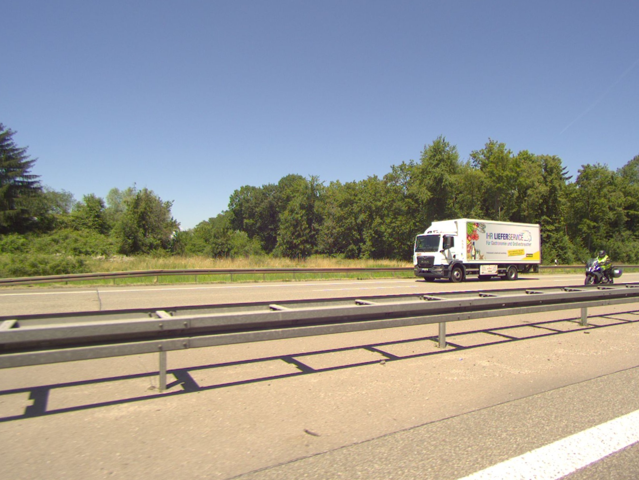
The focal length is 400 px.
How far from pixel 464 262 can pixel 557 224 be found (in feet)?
189

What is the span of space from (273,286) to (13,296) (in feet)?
28.8

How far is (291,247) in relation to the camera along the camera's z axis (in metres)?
71.5

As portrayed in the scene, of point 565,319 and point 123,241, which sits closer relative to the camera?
point 565,319

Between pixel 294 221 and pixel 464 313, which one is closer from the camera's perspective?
pixel 464 313

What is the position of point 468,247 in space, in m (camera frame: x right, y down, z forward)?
(8.91, 0.46, 23.65)

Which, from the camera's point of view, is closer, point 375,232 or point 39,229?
point 39,229

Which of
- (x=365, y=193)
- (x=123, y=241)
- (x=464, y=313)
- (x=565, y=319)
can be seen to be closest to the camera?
(x=464, y=313)

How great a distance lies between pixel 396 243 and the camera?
60.7m

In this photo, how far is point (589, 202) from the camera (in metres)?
74.3

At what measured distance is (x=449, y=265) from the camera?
76.3 ft

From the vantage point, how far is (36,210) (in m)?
54.2

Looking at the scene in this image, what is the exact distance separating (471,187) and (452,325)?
64566 millimetres

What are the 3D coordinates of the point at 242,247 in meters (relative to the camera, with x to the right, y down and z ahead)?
(-12.93, 1.25, 67.69)

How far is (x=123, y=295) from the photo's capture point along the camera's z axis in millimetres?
13065

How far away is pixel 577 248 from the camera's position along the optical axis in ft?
232

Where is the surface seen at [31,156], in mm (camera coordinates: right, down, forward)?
(-34656, -9661, 48630)

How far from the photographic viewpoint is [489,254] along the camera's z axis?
80.0ft

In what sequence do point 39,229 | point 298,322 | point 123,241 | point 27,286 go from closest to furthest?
point 298,322, point 27,286, point 123,241, point 39,229

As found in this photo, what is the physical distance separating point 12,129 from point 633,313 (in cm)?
5943

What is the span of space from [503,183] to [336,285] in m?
44.3

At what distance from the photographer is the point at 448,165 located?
53.8 meters

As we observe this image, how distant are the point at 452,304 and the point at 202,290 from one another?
1144cm
